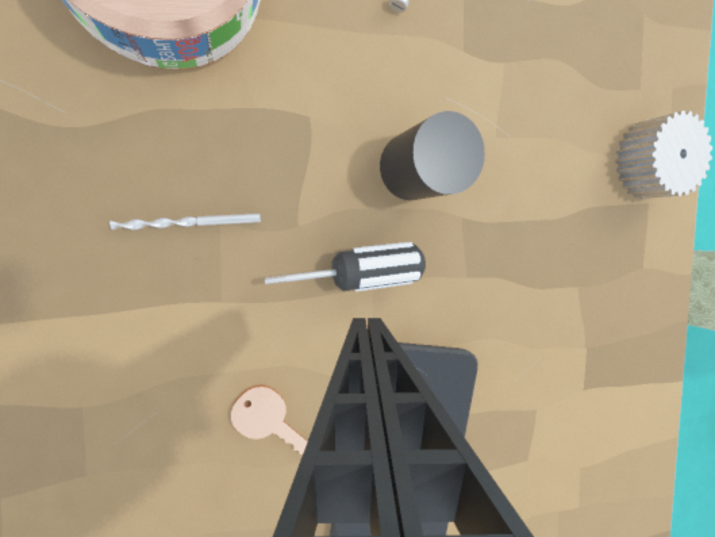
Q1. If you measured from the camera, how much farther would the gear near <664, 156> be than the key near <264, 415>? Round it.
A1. around 2 in

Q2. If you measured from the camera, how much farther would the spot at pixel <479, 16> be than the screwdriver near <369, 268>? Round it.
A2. around 1 in

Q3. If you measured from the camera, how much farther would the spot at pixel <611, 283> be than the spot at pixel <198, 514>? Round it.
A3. around 3 in

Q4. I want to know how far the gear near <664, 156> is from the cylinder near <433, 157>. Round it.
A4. around 7 in

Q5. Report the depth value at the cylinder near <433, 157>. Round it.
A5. around 6 in

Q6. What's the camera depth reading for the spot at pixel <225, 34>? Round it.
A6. around 6 in

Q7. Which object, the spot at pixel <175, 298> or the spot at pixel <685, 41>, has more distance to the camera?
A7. the spot at pixel <685, 41>

